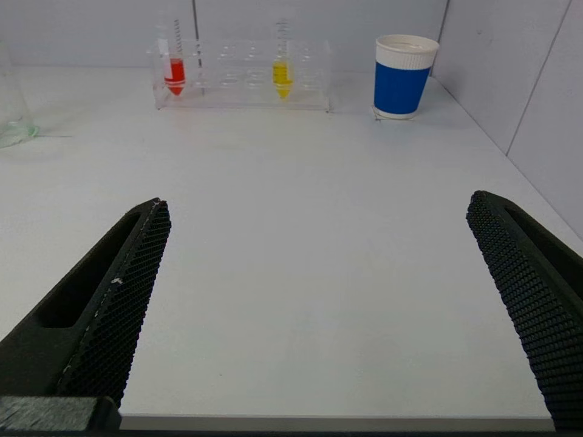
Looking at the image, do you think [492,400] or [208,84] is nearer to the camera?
[492,400]

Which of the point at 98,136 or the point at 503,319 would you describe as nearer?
the point at 503,319

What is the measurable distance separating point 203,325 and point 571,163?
1.143 ft

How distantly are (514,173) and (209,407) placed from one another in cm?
39.1

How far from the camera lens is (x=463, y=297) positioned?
0.935 ft

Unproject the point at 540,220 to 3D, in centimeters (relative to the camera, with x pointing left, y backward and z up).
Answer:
(-23.0, -36.5, -0.1)

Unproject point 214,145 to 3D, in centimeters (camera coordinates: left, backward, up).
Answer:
(8.9, -45.8, 8.4)

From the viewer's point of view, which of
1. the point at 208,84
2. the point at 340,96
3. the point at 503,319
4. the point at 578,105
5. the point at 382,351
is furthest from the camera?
the point at 340,96

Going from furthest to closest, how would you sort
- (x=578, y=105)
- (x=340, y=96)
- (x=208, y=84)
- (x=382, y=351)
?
(x=340, y=96)
(x=208, y=84)
(x=578, y=105)
(x=382, y=351)

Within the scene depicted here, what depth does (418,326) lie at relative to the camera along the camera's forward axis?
264mm

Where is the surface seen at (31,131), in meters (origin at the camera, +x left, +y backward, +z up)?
(0.309, -0.465, 0.104)

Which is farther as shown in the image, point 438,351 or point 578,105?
point 578,105

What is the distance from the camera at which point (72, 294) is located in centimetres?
8.6

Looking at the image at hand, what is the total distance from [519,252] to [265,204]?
0.284m

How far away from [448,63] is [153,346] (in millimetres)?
602

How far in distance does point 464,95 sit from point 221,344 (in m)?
0.507

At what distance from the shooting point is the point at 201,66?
56.7cm

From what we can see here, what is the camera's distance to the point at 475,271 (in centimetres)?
30.7

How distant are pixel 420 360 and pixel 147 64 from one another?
64.7cm

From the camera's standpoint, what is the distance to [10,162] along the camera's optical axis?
1.371ft

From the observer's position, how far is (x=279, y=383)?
228 mm

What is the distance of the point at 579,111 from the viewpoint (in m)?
0.350

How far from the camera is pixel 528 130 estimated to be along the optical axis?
0.422m
